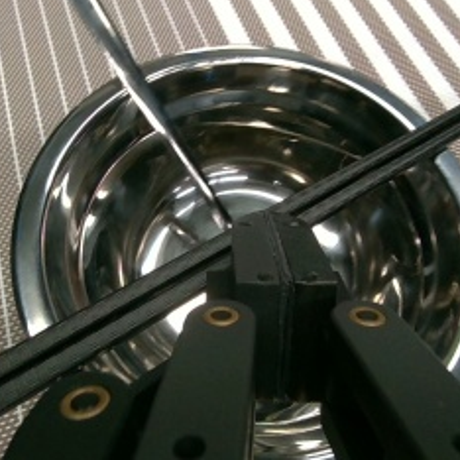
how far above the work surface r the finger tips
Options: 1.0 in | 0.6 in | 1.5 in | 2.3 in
2.3 in
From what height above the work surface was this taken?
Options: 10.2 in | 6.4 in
6.4 in
